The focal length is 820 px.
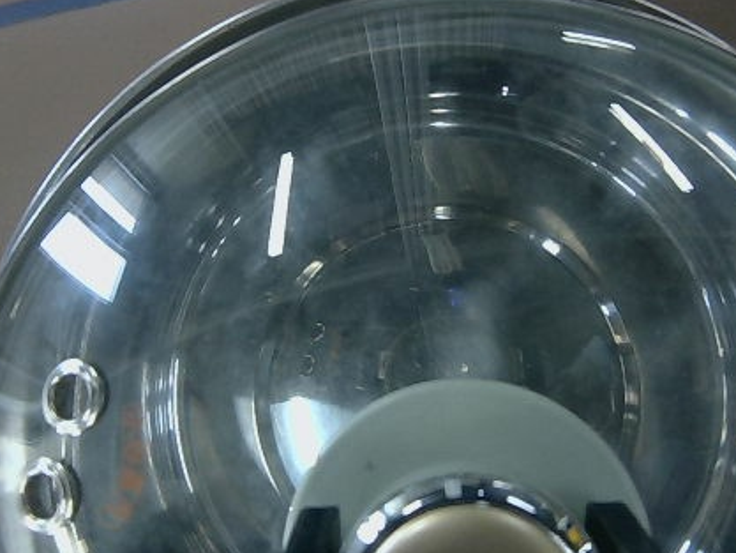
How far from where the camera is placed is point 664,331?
0.247 metres

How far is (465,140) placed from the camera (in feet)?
0.764

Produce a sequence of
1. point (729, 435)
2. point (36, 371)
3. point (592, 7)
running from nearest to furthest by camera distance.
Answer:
point (592, 7)
point (36, 371)
point (729, 435)

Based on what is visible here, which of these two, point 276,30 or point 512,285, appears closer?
point 276,30

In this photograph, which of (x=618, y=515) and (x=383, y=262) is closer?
(x=618, y=515)

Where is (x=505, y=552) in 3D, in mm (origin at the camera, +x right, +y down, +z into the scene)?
(23, 46, 136)

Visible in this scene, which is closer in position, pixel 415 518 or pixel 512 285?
pixel 415 518

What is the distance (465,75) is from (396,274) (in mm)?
66

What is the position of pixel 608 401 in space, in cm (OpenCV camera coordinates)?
(7.7, 4.0, 26.1)

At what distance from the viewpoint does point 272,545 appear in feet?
0.784

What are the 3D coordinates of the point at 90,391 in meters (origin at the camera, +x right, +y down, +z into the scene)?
(-0.075, 0.031, 0.225)

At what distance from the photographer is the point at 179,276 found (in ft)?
0.773

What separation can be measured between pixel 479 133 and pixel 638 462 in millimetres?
116

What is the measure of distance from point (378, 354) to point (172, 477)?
0.231 ft

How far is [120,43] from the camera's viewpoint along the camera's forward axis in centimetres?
34.0

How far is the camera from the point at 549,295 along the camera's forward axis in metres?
0.254

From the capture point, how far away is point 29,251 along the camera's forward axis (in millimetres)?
209

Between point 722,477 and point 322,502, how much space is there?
0.145 meters

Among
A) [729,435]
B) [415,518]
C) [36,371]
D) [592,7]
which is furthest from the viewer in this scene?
[729,435]

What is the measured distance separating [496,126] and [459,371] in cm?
7.8

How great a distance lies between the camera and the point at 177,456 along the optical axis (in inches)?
9.55

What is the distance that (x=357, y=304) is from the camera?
253mm

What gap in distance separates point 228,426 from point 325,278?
53mm
